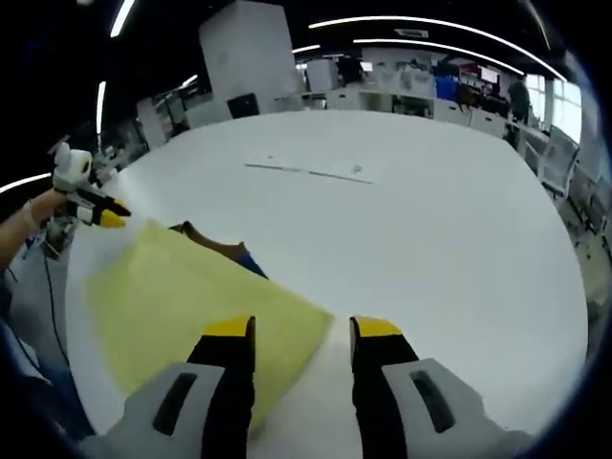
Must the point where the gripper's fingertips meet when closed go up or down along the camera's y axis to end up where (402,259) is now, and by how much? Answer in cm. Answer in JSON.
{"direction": "up", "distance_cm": 2.5}

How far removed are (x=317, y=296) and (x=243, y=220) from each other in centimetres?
16.1

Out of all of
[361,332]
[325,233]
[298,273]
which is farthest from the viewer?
[325,233]

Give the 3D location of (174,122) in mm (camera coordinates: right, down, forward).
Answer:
(-3834, -3208, 4574)

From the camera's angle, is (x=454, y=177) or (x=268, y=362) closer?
(x=268, y=362)

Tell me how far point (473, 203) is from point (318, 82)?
236.9cm

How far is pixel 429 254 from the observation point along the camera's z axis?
0.180 m

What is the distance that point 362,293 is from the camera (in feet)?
0.550

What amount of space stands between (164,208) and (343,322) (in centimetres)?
41.4

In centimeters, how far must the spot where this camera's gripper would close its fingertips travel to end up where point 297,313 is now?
3.7

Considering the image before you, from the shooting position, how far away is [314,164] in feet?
1.226

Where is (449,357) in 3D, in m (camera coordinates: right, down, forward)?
(0.116, 0.100, 0.103)

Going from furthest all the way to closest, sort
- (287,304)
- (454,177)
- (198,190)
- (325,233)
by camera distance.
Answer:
(198,190) > (454,177) > (325,233) > (287,304)

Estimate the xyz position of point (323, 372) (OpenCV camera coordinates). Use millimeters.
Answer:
(16, 105, 122)

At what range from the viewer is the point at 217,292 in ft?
0.612

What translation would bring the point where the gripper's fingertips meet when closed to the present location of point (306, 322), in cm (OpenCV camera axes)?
(-0.8, 2.0, 2.4)

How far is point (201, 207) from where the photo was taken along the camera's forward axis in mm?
333

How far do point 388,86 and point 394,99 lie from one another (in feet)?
7.465

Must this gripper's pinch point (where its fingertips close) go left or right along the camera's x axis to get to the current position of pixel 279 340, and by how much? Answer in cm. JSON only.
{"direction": "left", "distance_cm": 2.9}

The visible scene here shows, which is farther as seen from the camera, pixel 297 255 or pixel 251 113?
pixel 251 113

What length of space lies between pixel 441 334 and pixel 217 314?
0.199m

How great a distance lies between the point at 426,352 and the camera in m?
0.114

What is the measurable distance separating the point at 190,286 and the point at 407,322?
8.72 inches

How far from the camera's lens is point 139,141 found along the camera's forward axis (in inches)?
158.02

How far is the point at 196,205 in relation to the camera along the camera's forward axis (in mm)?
344

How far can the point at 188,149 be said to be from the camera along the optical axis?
785 millimetres

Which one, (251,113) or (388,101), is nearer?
(251,113)
